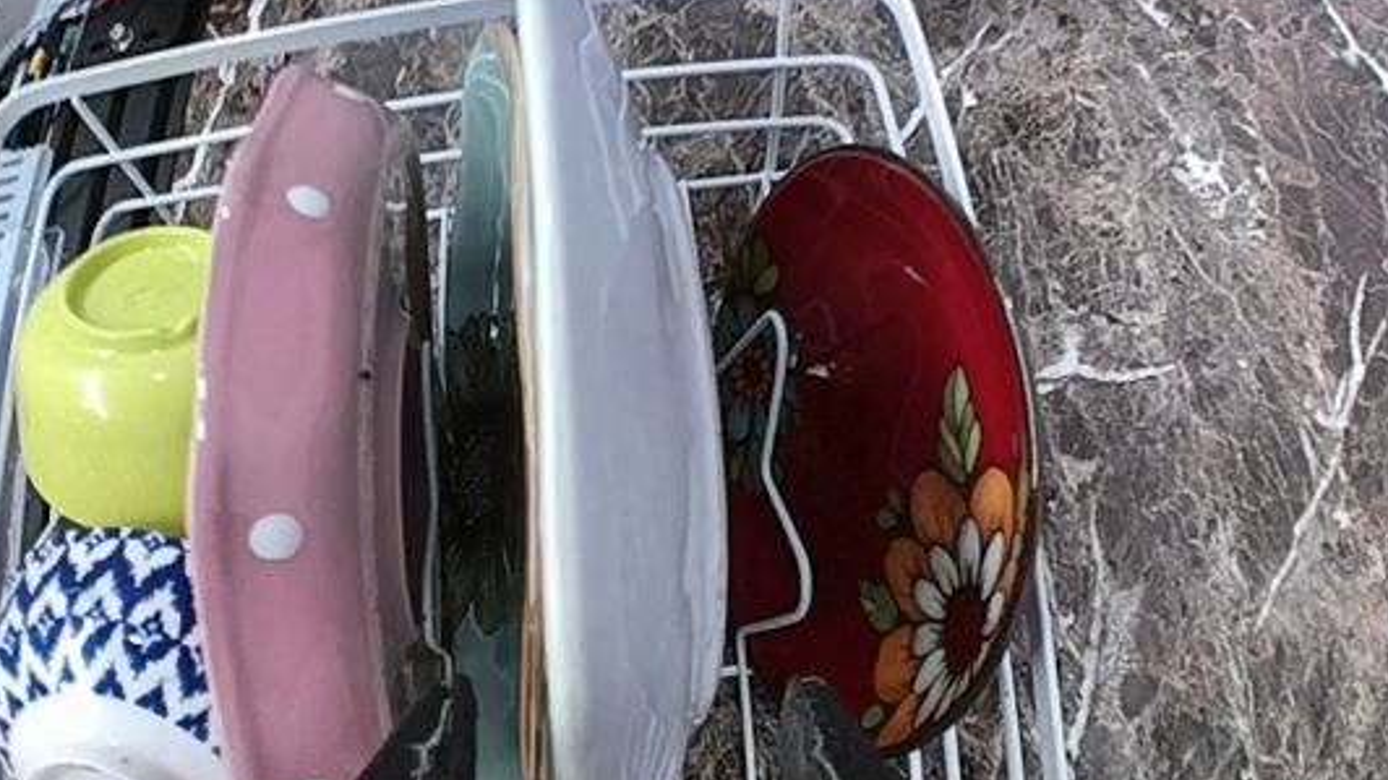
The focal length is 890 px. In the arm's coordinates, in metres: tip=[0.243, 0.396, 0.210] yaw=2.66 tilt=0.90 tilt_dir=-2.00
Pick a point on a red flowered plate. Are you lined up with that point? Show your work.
Red flowered plate: at (906, 481)
Going straight down, the gripper lands at: (629, 720)
Gap right in the image ≈ 0.061 m
Gap up in the image ≈ 0.050 m
Image right, in the arm's axes = (cos(yaw), sin(yaw)) = (cos(2.66), sin(2.66)) = (-0.886, 0.463)
Image up, in the arm's axes = (-sin(yaw), cos(yaw)) = (-0.463, -0.886)
Move = gap right * image right + gap up * image up = 0.061 * (-0.886, 0.463) + 0.050 * (-0.463, -0.886) = (-0.077, -0.016) m
Target = tip + move = (0.243, 0.396) + (-0.077, -0.016) = (0.166, 0.380) m
Length of the move = sqrt((-0.077)^2 + (-0.016)^2) = 0.079 m
Lined up (within 0.02 m)? 0.079 >= 0.02, so no
